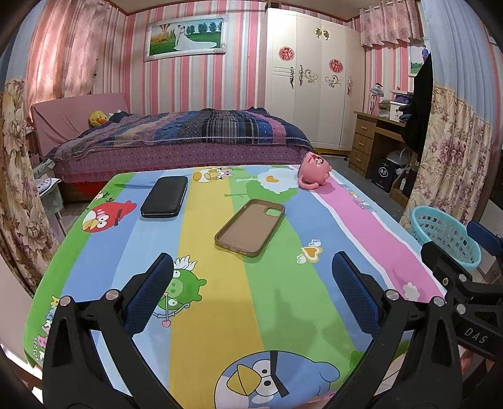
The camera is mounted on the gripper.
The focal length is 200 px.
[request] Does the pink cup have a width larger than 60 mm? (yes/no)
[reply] Yes.
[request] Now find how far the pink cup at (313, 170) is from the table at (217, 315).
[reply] 390 mm.
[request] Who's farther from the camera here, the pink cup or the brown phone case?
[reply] The pink cup.
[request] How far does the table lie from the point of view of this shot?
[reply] 188 mm.
